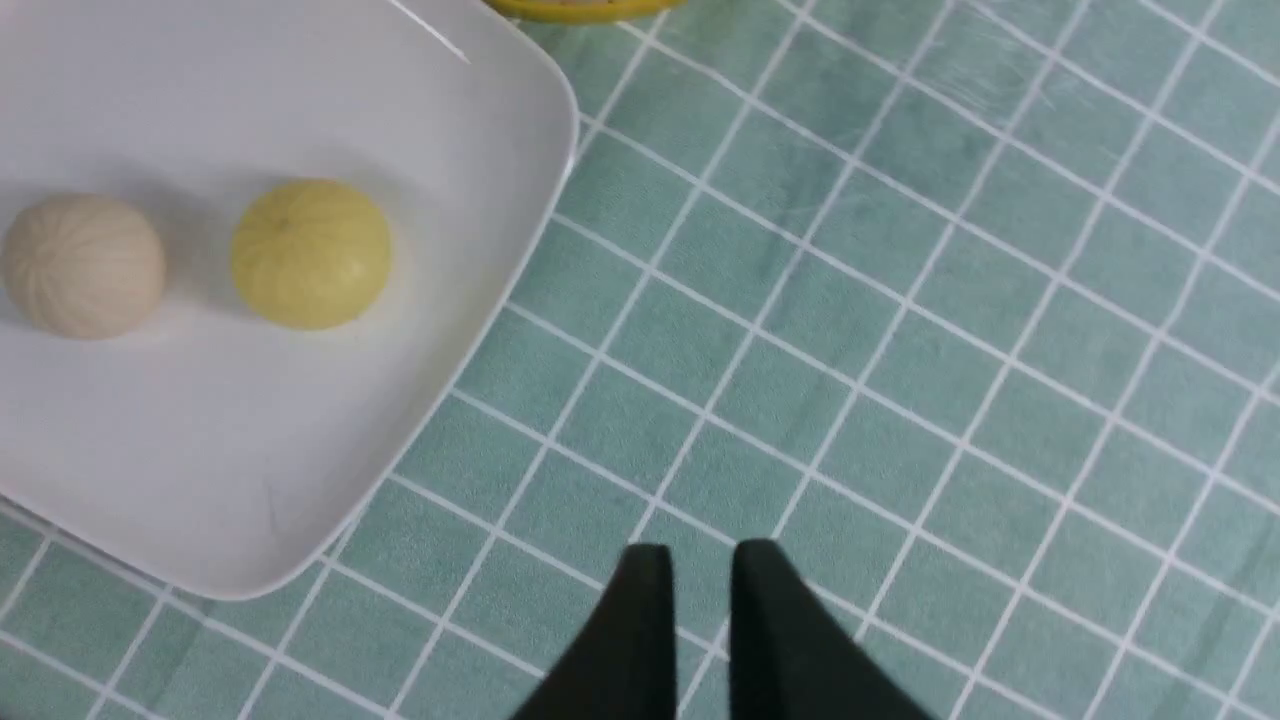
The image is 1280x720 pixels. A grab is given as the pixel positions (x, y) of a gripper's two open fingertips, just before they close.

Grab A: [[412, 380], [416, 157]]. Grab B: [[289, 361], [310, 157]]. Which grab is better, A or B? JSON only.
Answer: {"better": "B", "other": "slips"}

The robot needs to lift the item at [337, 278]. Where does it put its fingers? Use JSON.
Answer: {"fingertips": [[273, 353], [375, 170]]}

